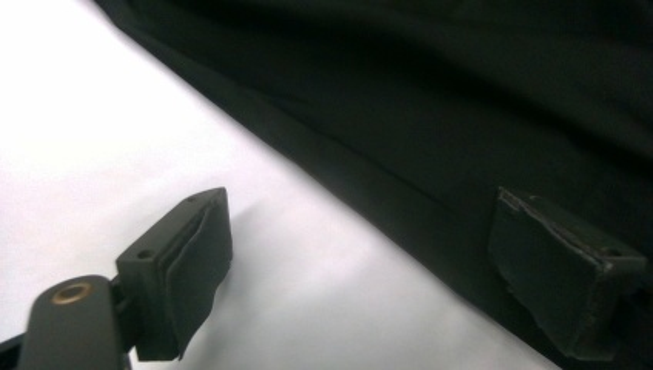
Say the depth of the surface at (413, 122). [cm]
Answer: Its depth is about 15.0 cm.
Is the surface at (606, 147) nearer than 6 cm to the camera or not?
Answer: No.
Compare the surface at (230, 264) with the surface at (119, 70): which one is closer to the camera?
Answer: The surface at (230, 264) is in front.
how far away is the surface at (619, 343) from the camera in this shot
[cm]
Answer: Depth: 6.7 cm.
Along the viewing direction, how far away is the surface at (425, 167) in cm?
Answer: I'd estimate 13.7 cm.
